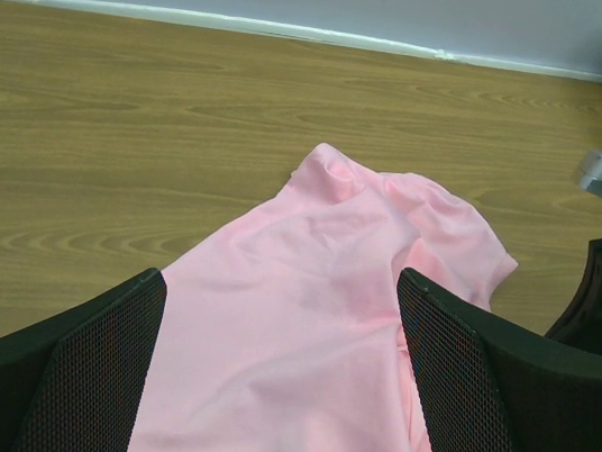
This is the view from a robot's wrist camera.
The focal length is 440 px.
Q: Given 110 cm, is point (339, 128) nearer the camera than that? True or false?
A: true
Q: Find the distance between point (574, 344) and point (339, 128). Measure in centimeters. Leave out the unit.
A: 31.6
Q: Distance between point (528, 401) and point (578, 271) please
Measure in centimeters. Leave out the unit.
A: 47.5
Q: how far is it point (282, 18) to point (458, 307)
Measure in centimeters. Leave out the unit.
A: 56.5
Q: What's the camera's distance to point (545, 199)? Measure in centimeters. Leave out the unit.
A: 51.0
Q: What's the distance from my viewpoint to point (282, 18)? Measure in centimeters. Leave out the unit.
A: 58.2
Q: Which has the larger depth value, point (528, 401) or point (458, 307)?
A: point (458, 307)
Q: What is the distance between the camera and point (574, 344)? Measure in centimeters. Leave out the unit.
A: 28.9
